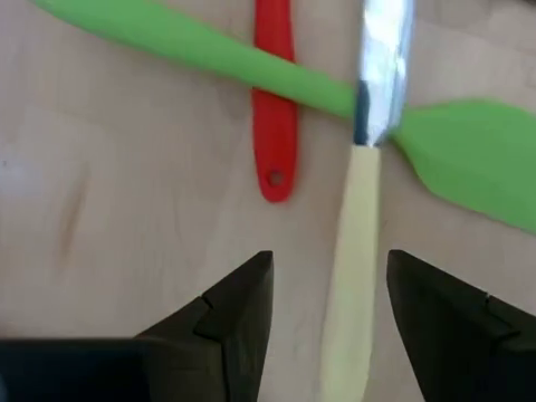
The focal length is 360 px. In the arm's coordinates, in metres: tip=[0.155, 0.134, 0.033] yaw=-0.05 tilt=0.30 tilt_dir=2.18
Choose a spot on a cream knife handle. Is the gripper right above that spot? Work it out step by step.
Cream knife handle: at (351, 296)
Spot straight below the gripper: (339, 236)
Gap right in the image: about 0.005 m
Gap up in the image: about -0.027 m
Image right, in the arm's axes = (cos(yaw), sin(yaw)) = (cos(-0.05), sin(-0.05)) = (0.999, -0.050)
Image up, in the arm's axes = (-sin(yaw), cos(yaw)) = (0.050, 0.999)
Move = gap right * image right + gap up * image up = 0.005 * (0.999, -0.050) + (-0.027) * (0.050, 0.999) = (0.004, -0.027) m
Target = tip + move = (0.155, 0.134) + (0.004, -0.027) = (0.159, 0.107) m
Distance to move = sqrt(0.004^2 + (-0.027)^2) = 0.027 m
Lined up (within 0.02 m)? 0.027 >= 0.02, so no
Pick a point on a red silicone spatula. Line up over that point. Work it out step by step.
Red silicone spatula: at (274, 109)
Spot straight below the gripper: (339, 236)
Gap right in the image: about -0.026 m
Gap up in the image: about 0.051 m
Image right, in the arm's axes = (cos(yaw), sin(yaw)) = (cos(-0.05), sin(-0.05)) = (0.999, -0.050)
Image up, in the arm's axes = (-sin(yaw), cos(yaw)) = (0.050, 0.999)
Move = gap right * image right + gap up * image up = -0.026 * (0.999, -0.050) + 0.051 * (0.050, 0.999) = (-0.023, 0.052) m
Target = tip + move = (0.155, 0.134) + (-0.023, 0.052) = (0.132, 0.186) m
Distance to move = sqrt((-0.023)^2 + 0.052^2) = 0.057 m
Already lined up (within 0.02 m)? 0.057 >= 0.02, so no
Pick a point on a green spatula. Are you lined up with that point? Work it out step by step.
Green spatula: at (499, 162)
Spot straight below the gripper: (339, 236)
Gap right in the image: about 0.061 m
Gap up in the image: about 0.031 m
Image right, in the arm's axes = (cos(yaw), sin(yaw)) = (cos(-0.05), sin(-0.05)) = (0.999, -0.050)
Image up, in the arm's axes = (-sin(yaw), cos(yaw)) = (0.050, 0.999)
Move = gap right * image right + gap up * image up = 0.061 * (0.999, -0.050) + 0.031 * (0.050, 0.999) = (0.062, 0.028) m
Target = tip + move = (0.155, 0.134) + (0.062, 0.028) = (0.217, 0.162) m
Distance to move = sqrt(0.062^2 + 0.028^2) = 0.068 m
Lined up (within 0.02 m)? 0.068 >= 0.02, so no
